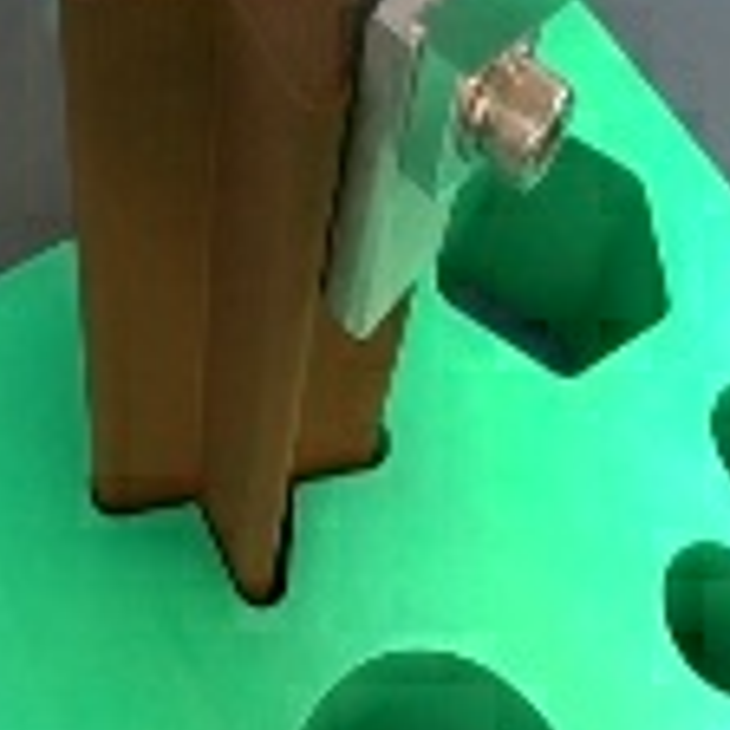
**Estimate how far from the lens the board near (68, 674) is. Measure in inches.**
Approx. 6.4 inches

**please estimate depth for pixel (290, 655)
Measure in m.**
Approx. 0.172 metres

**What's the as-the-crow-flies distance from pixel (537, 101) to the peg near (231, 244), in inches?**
Approx. 1.8 inches

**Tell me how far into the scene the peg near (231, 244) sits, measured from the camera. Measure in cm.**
Approx. 13.7 centimetres

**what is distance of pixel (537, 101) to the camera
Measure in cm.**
Approx. 10.6 centimetres

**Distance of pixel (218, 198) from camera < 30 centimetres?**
Yes

